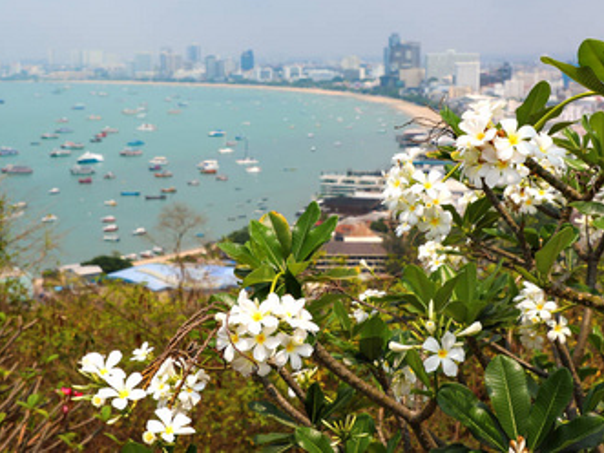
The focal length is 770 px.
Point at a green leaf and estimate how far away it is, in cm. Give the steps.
Pixel: (508, 395)
Edge pixels: (499, 355), (519, 435)
Size in the image = sqrt((519 - 499)^2 + (435 - 355)^2) = 82 px
Physical size ≈ 14.8 cm
Distance = focal length * physical size / size in the image = 770 * 14.8 / 82 = 139.0 cm
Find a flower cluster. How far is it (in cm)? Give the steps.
Pixel: (161, 389)
Edge pixels: (81, 368), (194, 406)
Size in the image = sqrt((194 - 81)^2 + (406 - 368)^2) = 119 px
Physical size ≈ 21.6 cm
Distance = focal length * physical size / size in the image = 770 * 21.6 / 119 = 139.8 cm
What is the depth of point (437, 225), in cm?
143.6
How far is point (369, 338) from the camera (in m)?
1.420
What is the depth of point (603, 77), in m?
1.388
